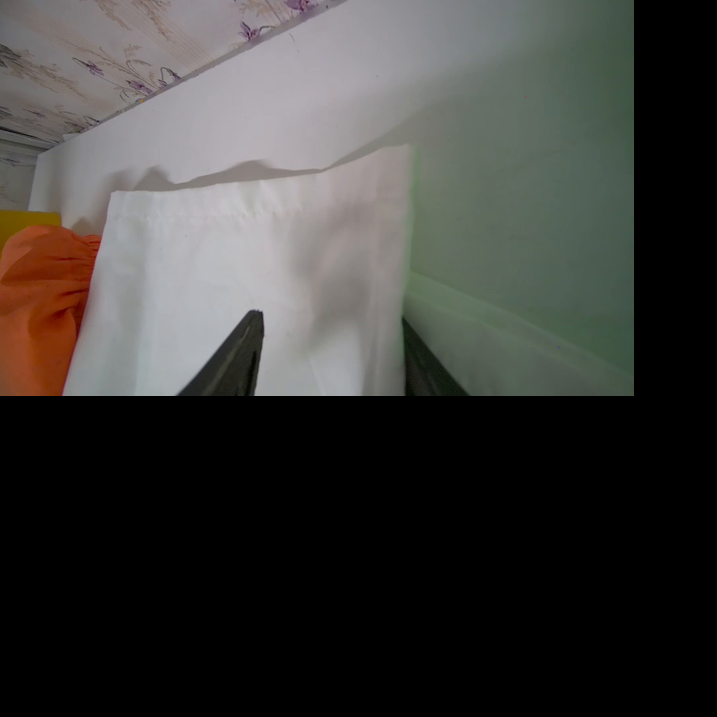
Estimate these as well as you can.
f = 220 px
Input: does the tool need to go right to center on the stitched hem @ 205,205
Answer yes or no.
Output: no
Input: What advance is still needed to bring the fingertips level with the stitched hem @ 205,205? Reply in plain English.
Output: To be level with the stitched hem @ 205,205, the gripper must still advance 7.4 cm.
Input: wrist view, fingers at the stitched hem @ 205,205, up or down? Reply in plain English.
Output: In the wrist camera frame, the gripper points at the stitched hem @ 205,205 by going up.
